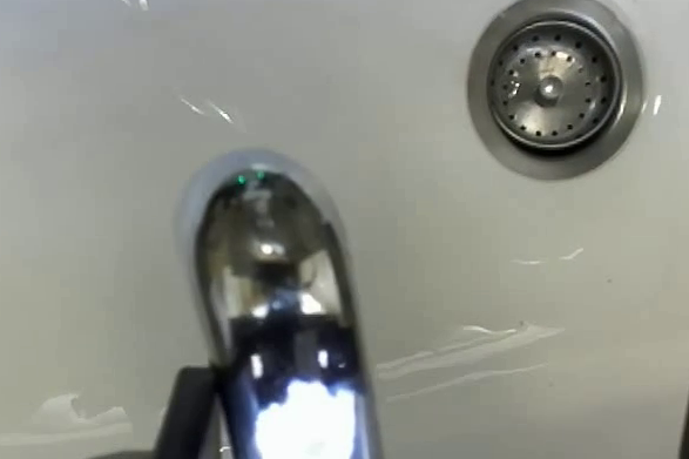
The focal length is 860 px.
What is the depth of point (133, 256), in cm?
50.3
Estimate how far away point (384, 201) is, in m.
0.516
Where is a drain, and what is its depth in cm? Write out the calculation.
Position in the image: (556, 71)
Endpoints: (467, 85), (641, 85)
Size in the image = 641 − 467 = 174 px
Physical size ≈ 10.8 cm
Depth = focal length × physical size ÷ size in the image = 860 × 10.8 ÷ 174 = 53.4 cm
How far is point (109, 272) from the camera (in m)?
0.503
